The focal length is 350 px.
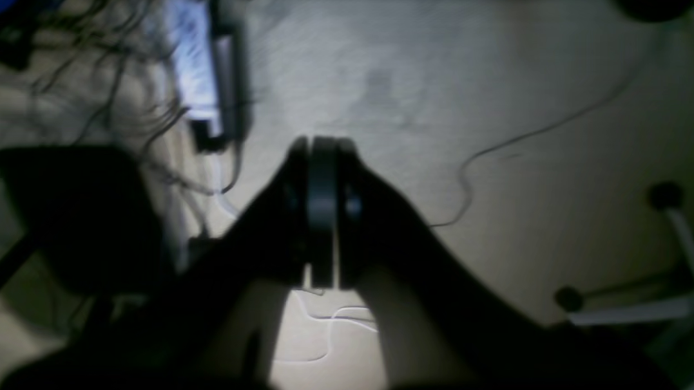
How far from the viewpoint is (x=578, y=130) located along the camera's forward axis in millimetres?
277

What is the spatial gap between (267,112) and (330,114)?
4.6 cm

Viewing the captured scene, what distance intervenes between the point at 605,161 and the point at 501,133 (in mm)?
96

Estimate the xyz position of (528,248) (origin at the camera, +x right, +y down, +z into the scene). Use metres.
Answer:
(0.167, 0.049, 0.338)

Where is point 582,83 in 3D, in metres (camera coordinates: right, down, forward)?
(0.167, -0.079, 0.258)

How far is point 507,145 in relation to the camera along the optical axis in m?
0.279

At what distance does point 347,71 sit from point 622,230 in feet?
0.965

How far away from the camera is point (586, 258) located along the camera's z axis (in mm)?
350

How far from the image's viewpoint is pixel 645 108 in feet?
0.895

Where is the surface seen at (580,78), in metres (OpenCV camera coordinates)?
(0.165, -0.082, 0.255)

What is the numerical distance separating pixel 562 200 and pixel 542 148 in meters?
0.059

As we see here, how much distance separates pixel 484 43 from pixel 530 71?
0.041 meters

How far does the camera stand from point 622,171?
0.302 metres

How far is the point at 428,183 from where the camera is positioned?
0.955 feet

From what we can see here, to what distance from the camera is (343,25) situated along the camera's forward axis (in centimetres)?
22.4

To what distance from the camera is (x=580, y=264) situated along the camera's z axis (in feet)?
1.165

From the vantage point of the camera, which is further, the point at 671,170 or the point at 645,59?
the point at 671,170

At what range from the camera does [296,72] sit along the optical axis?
23.8 centimetres

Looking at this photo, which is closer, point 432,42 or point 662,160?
point 432,42

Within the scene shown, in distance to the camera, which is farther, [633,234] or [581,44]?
[633,234]

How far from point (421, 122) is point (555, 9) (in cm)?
10.8
